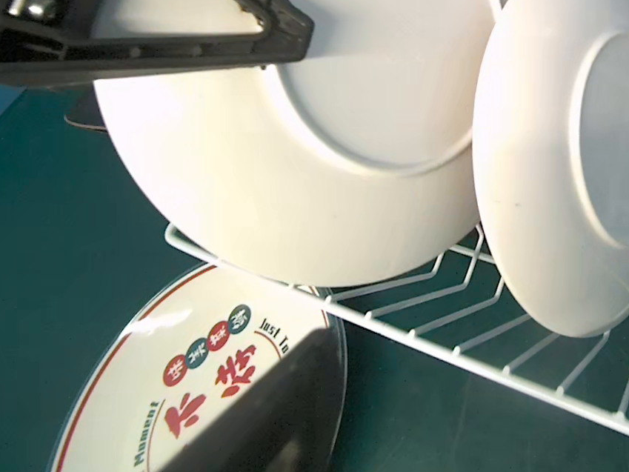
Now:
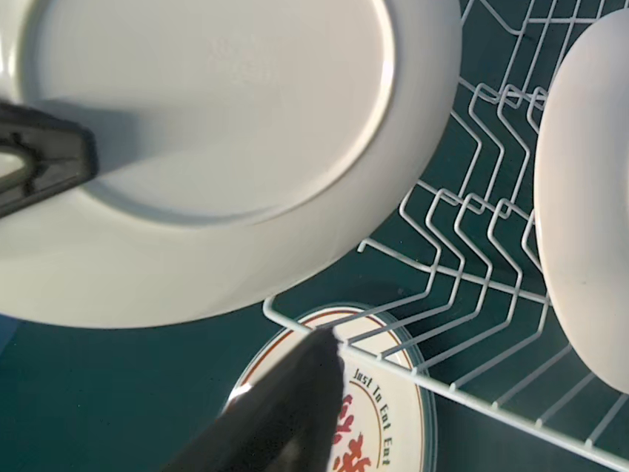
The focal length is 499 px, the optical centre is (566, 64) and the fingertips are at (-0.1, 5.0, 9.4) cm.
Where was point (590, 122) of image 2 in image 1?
[537, 54]
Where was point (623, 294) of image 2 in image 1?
[556, 226]
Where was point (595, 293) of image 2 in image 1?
[527, 218]
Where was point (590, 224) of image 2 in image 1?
[528, 151]
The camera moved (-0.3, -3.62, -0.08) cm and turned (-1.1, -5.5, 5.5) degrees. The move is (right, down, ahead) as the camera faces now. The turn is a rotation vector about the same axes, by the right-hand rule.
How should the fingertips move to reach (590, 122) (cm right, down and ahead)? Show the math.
Same point in image 1: (537, 54)
Lens distortion: small
With the camera's turn undone = (537, 54) rotated by (1.1, 5.5, -5.5) degrees = (584, 45)
Parallax in y = 45 - 122 = -77 px
Pixels from centre = 45 - 64 = -19 px
Depth = (focal length · move down - pixels from centre · move ahead) / parallax = (499 · (-3.62) - (-19) · (-0.08)) / (-77) = (-1806.38 - 1.52) / (-77) = -1807.9 / (-77) = 23.5 cm
Right of the camera = (x - centre x) · depth / focal length = (590 - 566) · 23.5 / 499 = 1.1 cm
Down from the camera = (y - centre y) · depth / focal length = (122 - 64) · 23.5 / 499 = 2.7 cm
Offset = (right, down, depth) - fingertips = (1.1, 2.7, 23.5) - (-0.1, 5.0, 9.4) = (1.2, -2.3, 14.1) cm
Between the fingers? no
